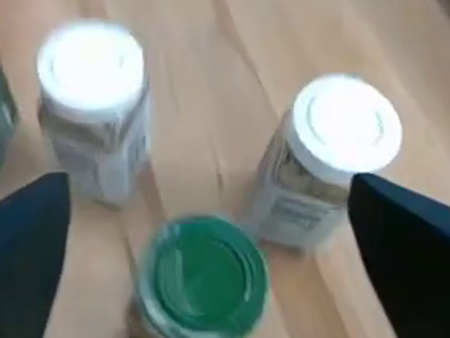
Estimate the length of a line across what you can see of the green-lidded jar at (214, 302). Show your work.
Actual span ≈ 4.2 cm
Edge pixels: (141, 264), (256, 324)
Apparent span = √((256 − 141)² + (324 − 264)²) = 130 px
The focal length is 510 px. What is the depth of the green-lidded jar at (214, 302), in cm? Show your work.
Distance from the camera = focal length × actual span / apparent span = 510 × 4.2 / 130 = 16.5 cm
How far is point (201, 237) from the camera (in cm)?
17.7
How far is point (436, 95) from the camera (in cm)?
34.7
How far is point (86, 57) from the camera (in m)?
0.215
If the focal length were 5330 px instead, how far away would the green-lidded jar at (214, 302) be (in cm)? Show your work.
Distance from the camera = focal length × actual span / apparent span = 5330 × 4.2 / 130 = 172.2 cm
